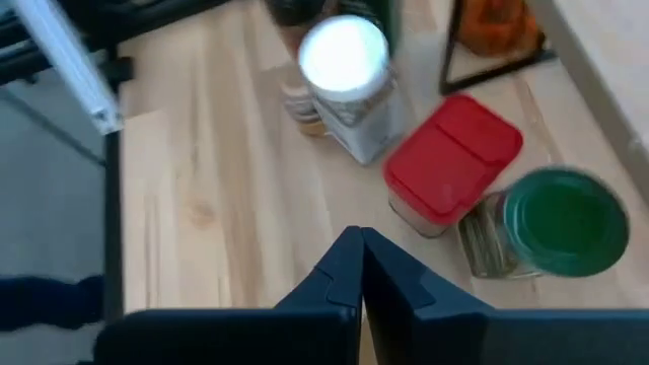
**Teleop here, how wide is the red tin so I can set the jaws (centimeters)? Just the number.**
4.6

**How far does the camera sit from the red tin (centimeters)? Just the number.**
16.5

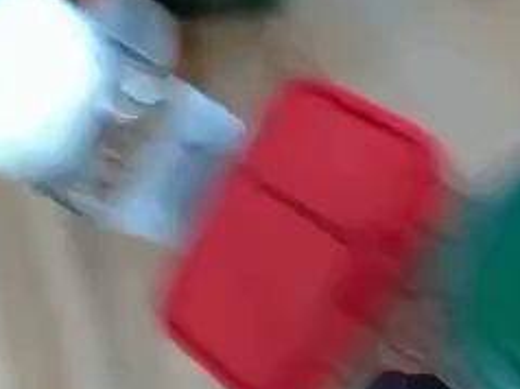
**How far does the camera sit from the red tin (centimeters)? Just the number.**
13.9

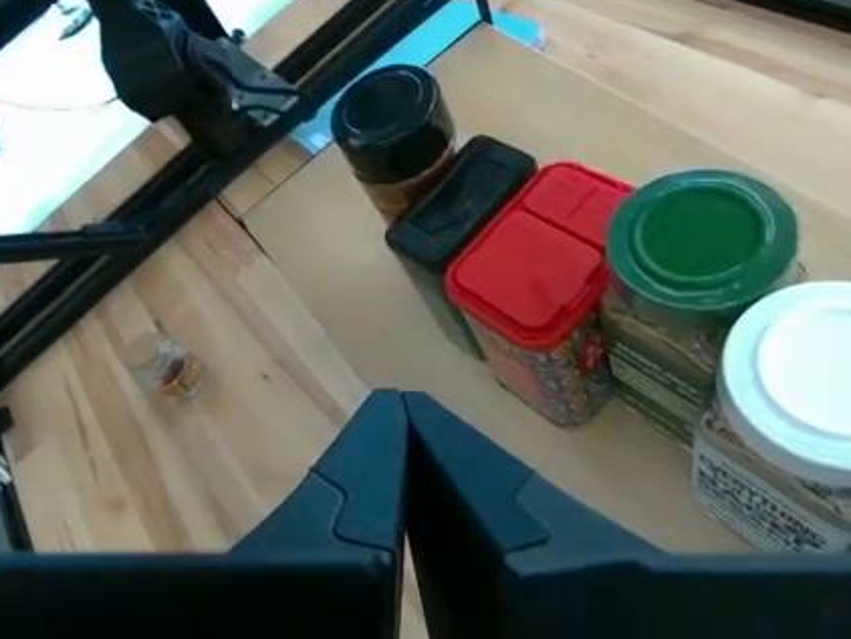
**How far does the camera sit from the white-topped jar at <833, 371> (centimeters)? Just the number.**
14.3

